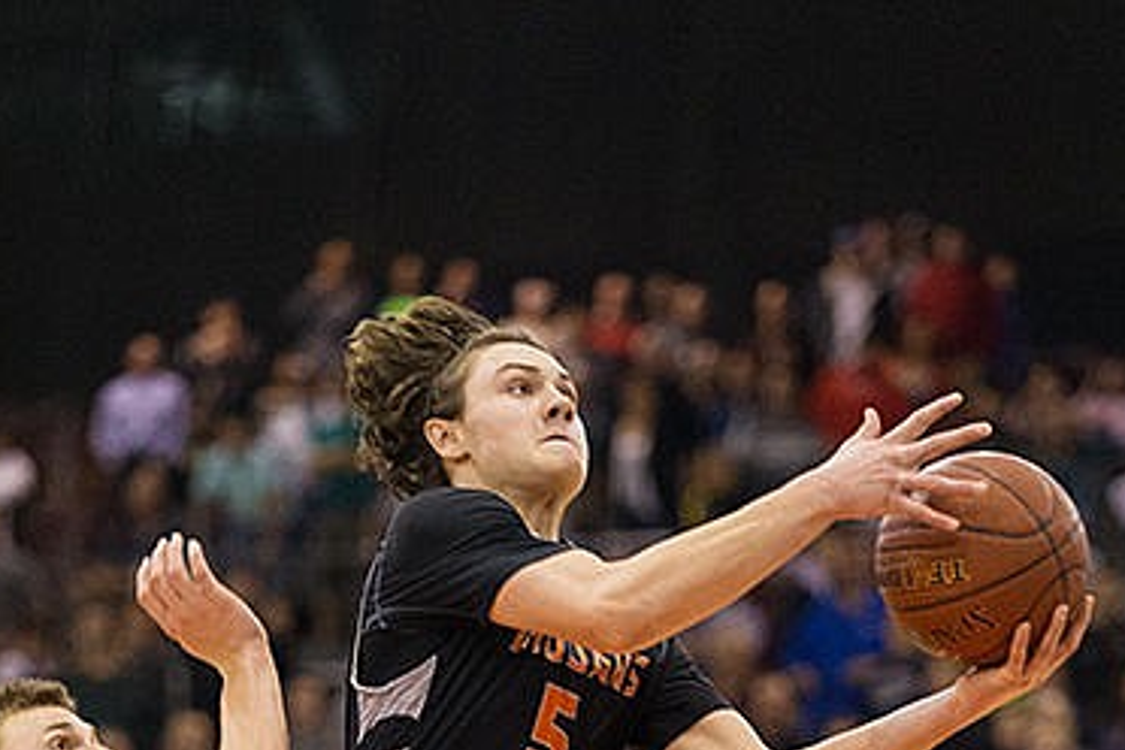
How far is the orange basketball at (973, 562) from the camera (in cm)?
950.8
